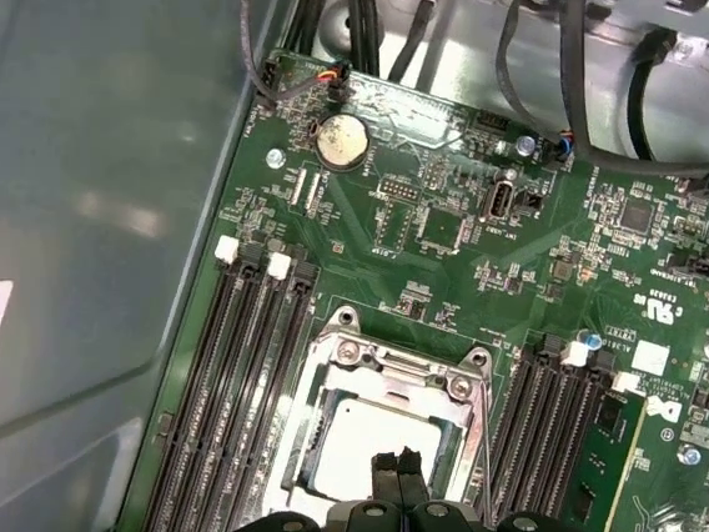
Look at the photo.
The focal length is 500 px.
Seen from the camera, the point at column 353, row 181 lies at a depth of 19.9cm.
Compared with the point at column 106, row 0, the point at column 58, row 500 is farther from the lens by 5.4cm.
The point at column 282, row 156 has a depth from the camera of 19.8cm.
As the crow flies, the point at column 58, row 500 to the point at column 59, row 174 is 11.0cm.
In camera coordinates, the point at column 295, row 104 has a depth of 20.1cm.
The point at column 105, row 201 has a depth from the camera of 12.3cm.
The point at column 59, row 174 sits 10.3cm from the camera.
